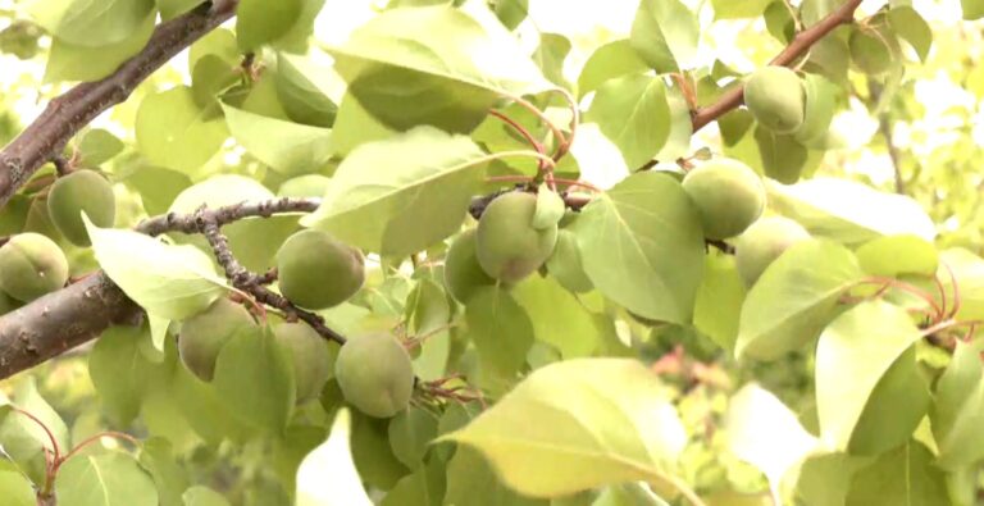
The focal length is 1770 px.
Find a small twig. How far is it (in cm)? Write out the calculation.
Pixel: (254, 279)
Opposite edges: (196, 220), (344, 343)
Apparent size = √((344 − 196)² + (343 − 220)²) = 192 px
Physical size ≈ 7.6 cm
Depth = focal length × physical size ÷ apparent size = 1770 × 7.6 ÷ 192 = 70.1 cm
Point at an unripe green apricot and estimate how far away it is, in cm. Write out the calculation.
Pixel: (513, 238)
Opposite edges: (510, 282), (515, 192)
Apparent size = √((515 − 510)² + (282 − 192)²) = 90 px
Physical size ≈ 3.2 cm
Depth = focal length × physical size ÷ apparent size = 1770 × 3.2 ÷ 90 = 62.9 cm
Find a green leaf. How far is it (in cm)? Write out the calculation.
Pixel: (579, 428)
Opposite edges: (441, 438), (677, 418)
Apparent size = √((677 − 441)² + (438 − 418)²) = 237 px
Physical size ≈ 6.3 cm
Depth = focal length × physical size ÷ apparent size = 1770 × 6.3 ÷ 237 = 47.1 cm
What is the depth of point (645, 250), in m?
0.619
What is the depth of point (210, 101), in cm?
81.9
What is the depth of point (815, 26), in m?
0.774
